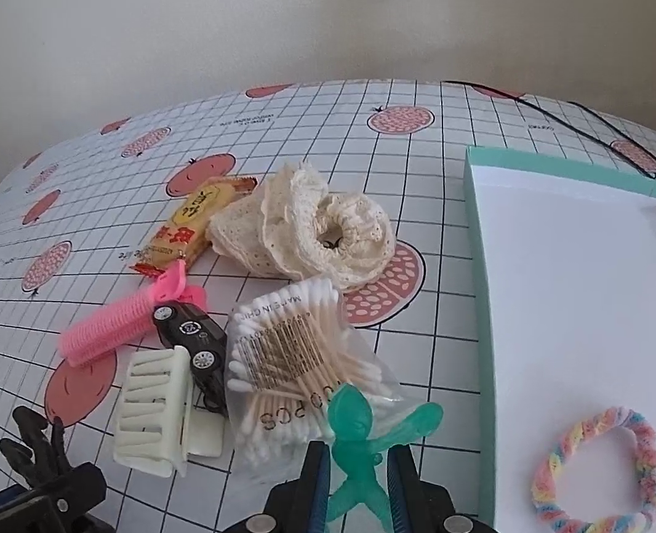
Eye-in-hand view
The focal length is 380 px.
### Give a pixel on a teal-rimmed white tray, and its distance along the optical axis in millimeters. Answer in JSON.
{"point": [482, 266], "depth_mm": 185}

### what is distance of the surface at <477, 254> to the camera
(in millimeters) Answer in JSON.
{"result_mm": 196}

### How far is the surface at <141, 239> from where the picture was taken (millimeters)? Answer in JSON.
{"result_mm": 265}

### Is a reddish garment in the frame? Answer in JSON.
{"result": false}

